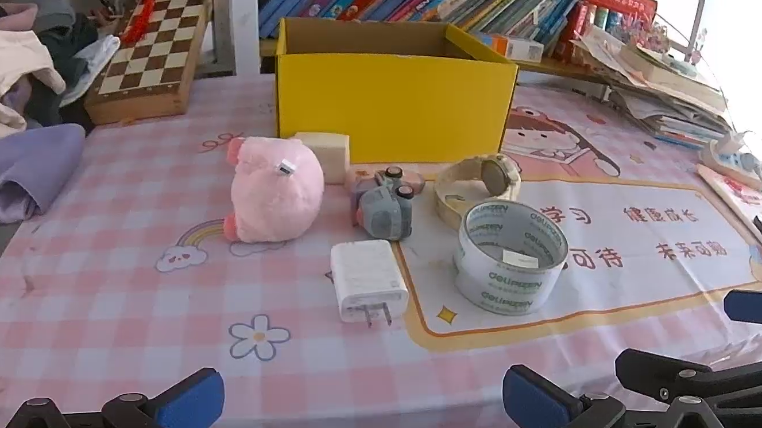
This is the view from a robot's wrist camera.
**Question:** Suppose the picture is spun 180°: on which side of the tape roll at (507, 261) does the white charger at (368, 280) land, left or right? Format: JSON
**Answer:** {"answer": "right"}

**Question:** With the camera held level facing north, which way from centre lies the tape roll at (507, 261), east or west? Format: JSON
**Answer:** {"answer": "east"}

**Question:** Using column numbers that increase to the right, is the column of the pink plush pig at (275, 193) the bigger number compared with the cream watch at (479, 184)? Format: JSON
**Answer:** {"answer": "no"}

